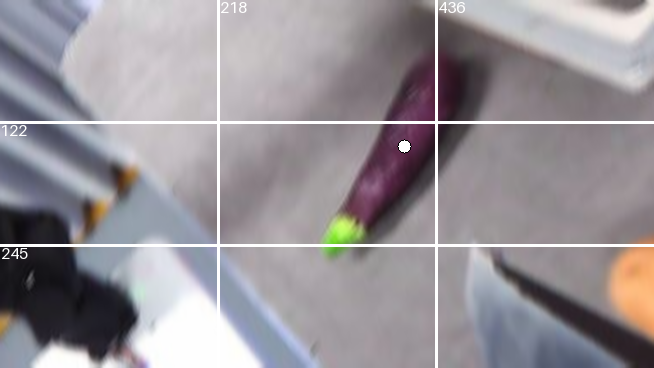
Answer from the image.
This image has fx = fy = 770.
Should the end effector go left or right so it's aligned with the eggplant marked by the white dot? right
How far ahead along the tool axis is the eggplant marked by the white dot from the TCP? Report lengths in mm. 381
